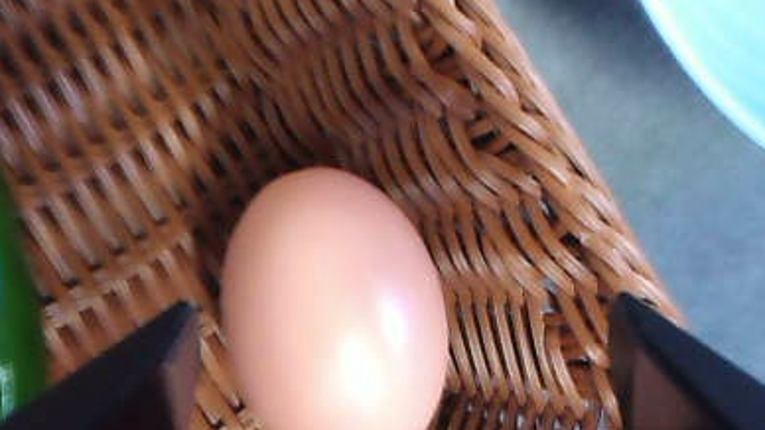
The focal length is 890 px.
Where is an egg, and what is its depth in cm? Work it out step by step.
Pixel: (334, 298)
Edges: (221, 321), (446, 321)
Size in the image = 446 - 221 = 225 px
True size ≈ 4.5 cm
Depth = focal length * true size / size in the image = 890 * 4.5 / 225 = 17.8 cm
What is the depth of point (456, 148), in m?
0.182
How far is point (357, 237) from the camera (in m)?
0.176
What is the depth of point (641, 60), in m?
0.256
